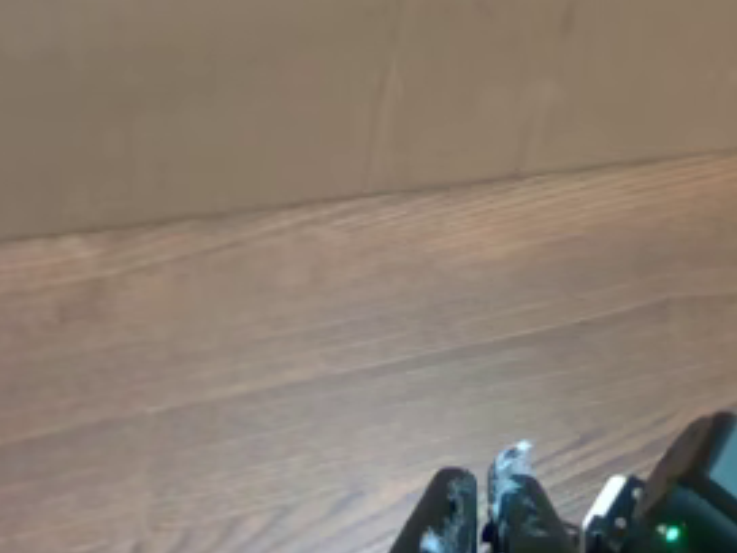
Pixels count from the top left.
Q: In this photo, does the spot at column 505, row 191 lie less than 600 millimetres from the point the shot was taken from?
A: No
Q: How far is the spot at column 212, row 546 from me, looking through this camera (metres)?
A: 0.612 metres from the camera.
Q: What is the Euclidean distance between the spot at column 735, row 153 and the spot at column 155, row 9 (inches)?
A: About 23.5 inches.
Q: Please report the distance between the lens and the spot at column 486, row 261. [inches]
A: Roughly 30.1 inches.
